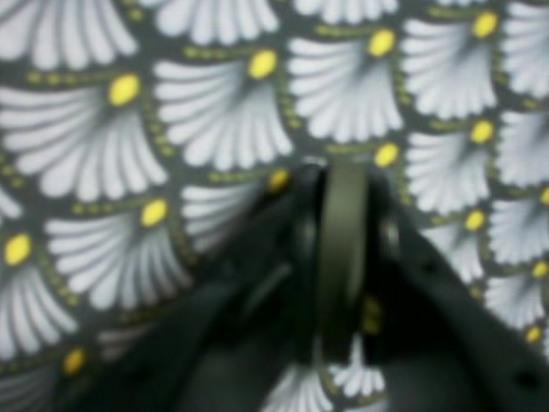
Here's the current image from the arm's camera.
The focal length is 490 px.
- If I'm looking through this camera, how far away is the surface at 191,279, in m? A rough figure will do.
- About 0.12 m.
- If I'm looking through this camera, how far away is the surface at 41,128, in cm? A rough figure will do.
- 10 cm, roughly.
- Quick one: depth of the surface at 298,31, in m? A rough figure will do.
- Estimated at 0.11 m.
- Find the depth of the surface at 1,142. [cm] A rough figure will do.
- 10 cm from the camera.
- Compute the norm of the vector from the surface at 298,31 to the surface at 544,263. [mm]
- Best guess: 110 mm.
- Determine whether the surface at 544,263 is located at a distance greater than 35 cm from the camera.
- no
